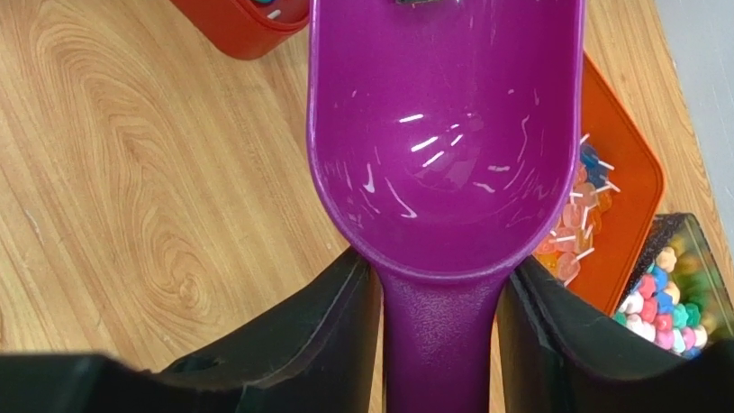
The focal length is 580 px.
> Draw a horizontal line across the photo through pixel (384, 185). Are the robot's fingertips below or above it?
below
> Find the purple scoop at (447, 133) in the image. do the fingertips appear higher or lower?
lower
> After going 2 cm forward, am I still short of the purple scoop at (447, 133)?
no
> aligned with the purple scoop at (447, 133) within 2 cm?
no
